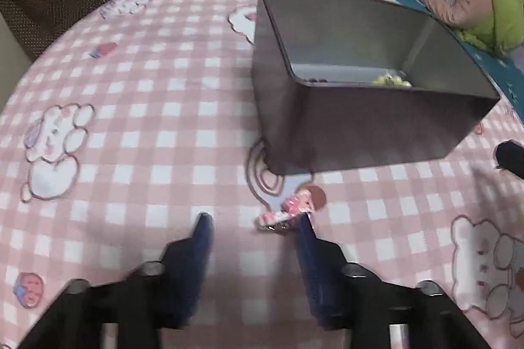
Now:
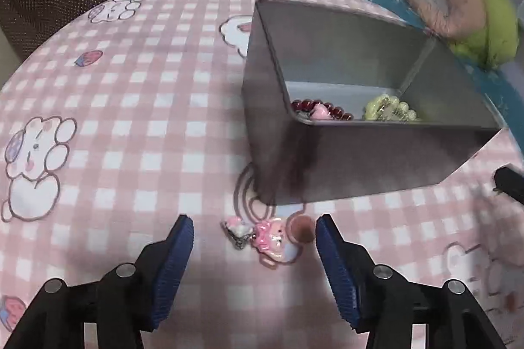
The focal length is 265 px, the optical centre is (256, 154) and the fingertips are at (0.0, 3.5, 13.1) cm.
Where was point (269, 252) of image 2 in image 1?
[279, 219]
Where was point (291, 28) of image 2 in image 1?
[295, 13]
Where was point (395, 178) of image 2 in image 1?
[401, 150]
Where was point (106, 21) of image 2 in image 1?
[118, 15]
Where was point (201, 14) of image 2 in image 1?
[209, 6]
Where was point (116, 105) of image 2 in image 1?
[132, 91]
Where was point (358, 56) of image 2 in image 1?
[361, 37]
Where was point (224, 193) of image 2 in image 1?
[237, 166]
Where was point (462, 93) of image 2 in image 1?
[462, 69]
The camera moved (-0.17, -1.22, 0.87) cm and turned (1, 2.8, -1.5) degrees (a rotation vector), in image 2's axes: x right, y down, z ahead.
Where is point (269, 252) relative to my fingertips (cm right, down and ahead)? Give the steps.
Match in image 1: (279, 219)
Lens distortion: too large to triangulate
Depth by eye ≈ 12.6 cm
Right of the camera ≈ 0.6 cm
Down from the camera ≈ 4.9 cm
From the fingertips = (right, down, depth) - fingertips = (0.6, 4.9, 12.6) - (0.0, 3.5, 13.1) = (0.6, 1.4, -0.5) cm
If I closed now, would that point be between the fingertips? maybe
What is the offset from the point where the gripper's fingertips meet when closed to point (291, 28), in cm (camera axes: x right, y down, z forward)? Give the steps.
Match in image 1: (295, 13)
Lens distortion: too large to triangulate
Depth by eye ≈ 15.1 cm
Right of the camera ≈ 2.2 cm
Down from the camera ≈ -7.8 cm
From the fingertips = (right, down, depth) - fingertips = (2.2, -7.8, 15.1) - (0.0, 3.5, 13.1) = (2.2, -11.3, 2.0) cm
If I closed now, would that point be between the fingertips? no
